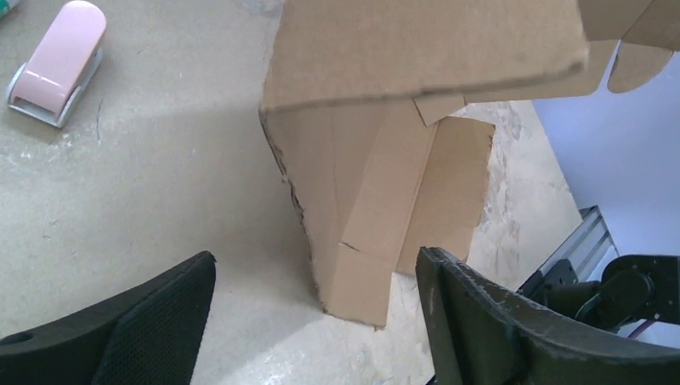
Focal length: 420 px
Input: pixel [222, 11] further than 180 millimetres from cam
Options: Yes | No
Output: Yes
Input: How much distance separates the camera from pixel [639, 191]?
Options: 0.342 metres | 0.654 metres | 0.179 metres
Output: 0.654 metres
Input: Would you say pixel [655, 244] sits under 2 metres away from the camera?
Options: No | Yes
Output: Yes
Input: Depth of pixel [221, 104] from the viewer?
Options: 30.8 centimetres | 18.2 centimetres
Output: 30.8 centimetres
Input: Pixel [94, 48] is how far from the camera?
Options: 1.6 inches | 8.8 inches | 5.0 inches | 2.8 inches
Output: 8.8 inches
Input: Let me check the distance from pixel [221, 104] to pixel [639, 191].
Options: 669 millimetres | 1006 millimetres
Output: 669 millimetres
